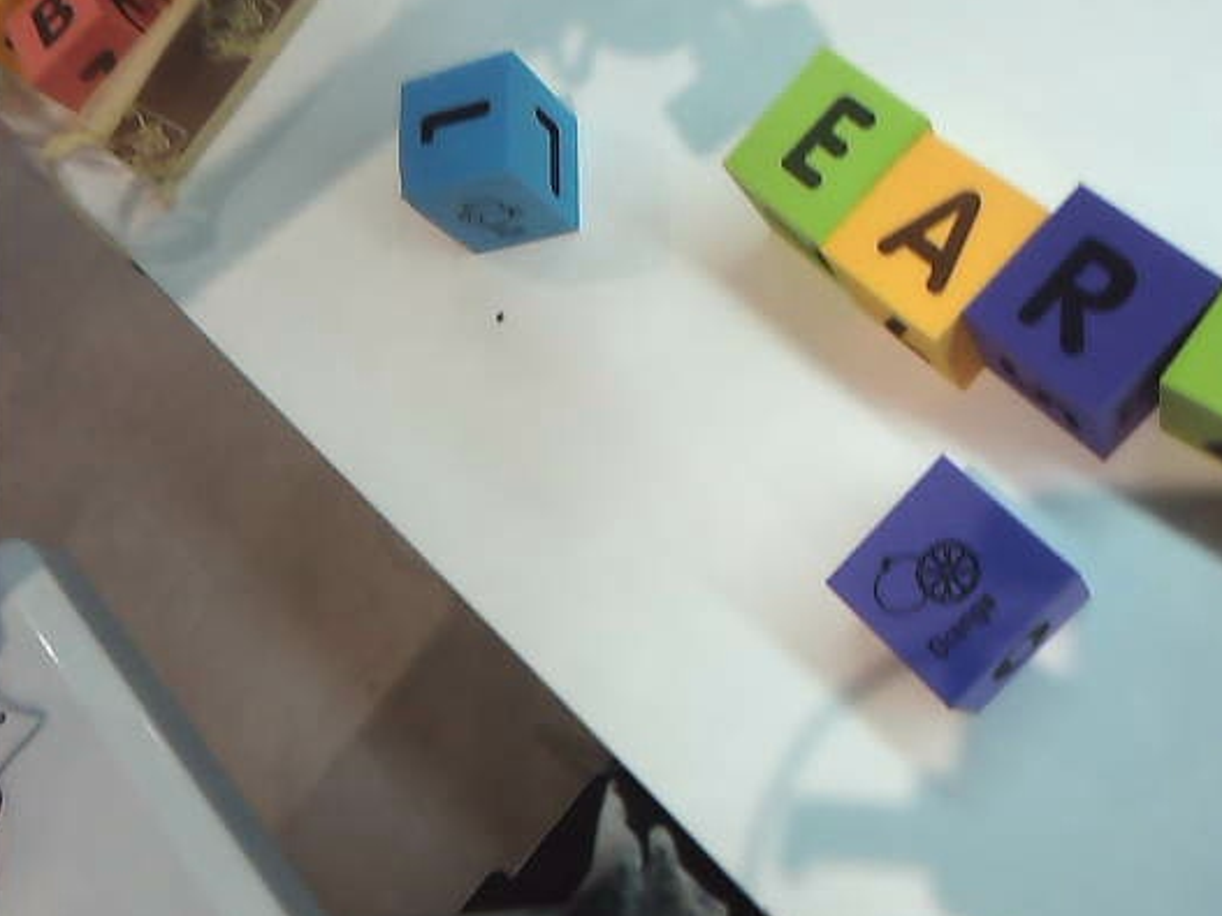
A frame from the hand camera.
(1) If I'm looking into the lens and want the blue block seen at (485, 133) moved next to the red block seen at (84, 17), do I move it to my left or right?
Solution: right
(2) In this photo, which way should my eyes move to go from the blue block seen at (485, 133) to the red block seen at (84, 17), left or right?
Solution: left
